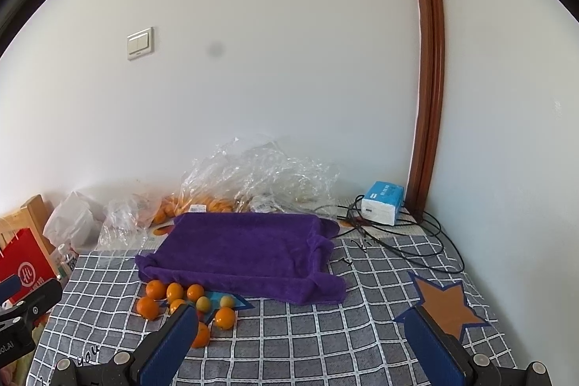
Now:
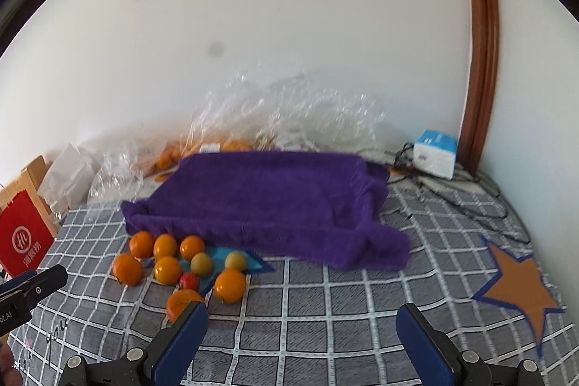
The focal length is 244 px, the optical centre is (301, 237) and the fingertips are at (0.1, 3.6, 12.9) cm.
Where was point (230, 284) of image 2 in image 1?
[225, 317]
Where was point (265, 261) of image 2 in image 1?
[247, 301]
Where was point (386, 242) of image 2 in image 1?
[328, 286]
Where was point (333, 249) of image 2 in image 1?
[292, 292]
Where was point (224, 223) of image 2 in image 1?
[217, 275]
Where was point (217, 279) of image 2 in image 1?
[216, 314]
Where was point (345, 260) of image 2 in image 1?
[300, 299]
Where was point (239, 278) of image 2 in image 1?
[230, 312]
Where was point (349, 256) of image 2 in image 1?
[303, 296]
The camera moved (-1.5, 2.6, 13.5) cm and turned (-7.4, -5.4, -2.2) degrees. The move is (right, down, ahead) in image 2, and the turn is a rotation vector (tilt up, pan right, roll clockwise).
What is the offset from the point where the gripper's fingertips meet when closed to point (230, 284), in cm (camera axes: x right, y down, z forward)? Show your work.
Same point in image 1: (225, 317)
Lens distortion: too large to triangulate
Estimated depth ≈ 23.1 cm
Right of the camera ≈ -7.0 cm
Down from the camera ≈ 4.7 cm
From the fingertips = (right, down, depth) - fingertips = (-7.0, 4.7, 23.1) - (0.1, 3.6, 12.9) = (-7.1, 1.1, 10.2) cm
Between the fingers? no
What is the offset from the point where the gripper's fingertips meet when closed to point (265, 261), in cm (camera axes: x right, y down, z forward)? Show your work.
Same point in image 1: (247, 301)
Lens distortion: small
Corrected for the turn = (247, 301) rotated by (7.4, 5.4, 2.2) degrees = (270, 266)
Disparity in x = 270 - 265 = 5 px, too small to triangulate
Estimated depth ≈ 28.1 cm
Right of the camera = (x - centre x) × depth / focal length = (265 - 301) × 28.1 / 244 = -4.1 cm
Down from the camera = (y - centre y) × depth / focal length = (261 - 237) × 28.1 / 244 = 2.8 cm
From the fingertips = (right, down, depth) - fingertips = (-4.1, 2.8, 28.1) - (0.1, 3.6, 12.9) = (-4.2, -0.8, 15.2) cm
Between the fingers? no
